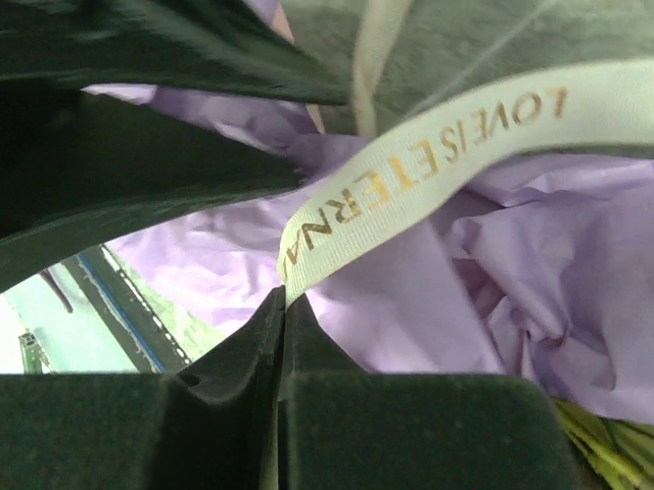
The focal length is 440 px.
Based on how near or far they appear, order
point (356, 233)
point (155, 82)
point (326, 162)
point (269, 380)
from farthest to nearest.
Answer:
point (326, 162), point (356, 233), point (155, 82), point (269, 380)

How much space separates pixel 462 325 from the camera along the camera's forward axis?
0.140m

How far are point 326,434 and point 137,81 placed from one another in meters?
0.087

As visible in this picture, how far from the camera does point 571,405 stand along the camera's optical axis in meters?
0.150

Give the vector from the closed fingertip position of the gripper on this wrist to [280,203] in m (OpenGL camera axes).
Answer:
(-0.004, 0.034, -0.019)

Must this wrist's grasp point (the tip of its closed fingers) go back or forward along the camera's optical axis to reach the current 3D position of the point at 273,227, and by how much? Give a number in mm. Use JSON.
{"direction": "forward", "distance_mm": 24}

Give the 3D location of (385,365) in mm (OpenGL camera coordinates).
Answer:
(19, -39, -146)

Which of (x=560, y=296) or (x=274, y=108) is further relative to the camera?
(x=274, y=108)

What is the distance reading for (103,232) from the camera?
0.118 meters

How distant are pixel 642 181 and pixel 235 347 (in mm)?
111

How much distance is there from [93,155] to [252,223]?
68 millimetres

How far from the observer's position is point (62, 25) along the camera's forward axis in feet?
0.241

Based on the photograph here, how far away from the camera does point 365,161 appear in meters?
0.125

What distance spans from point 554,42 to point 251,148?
0.359 feet

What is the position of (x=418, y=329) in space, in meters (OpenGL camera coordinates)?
(0.029, -0.027, -0.142)

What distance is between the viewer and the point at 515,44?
161 millimetres

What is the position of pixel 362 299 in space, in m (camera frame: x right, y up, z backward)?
(0.011, -0.017, -0.140)

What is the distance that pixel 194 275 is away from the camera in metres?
0.210

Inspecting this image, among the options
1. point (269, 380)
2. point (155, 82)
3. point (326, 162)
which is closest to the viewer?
point (269, 380)

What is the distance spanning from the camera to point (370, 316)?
0.142 meters

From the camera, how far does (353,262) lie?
5.43 inches

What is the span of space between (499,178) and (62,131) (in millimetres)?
134

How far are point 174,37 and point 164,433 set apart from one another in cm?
8.3

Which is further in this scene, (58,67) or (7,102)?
(7,102)

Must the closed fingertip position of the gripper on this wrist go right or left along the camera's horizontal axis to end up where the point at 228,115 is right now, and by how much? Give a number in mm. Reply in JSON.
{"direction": "left", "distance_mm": 25}

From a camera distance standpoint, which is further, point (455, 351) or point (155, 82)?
point (455, 351)

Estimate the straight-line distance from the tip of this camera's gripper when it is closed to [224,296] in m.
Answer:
0.067
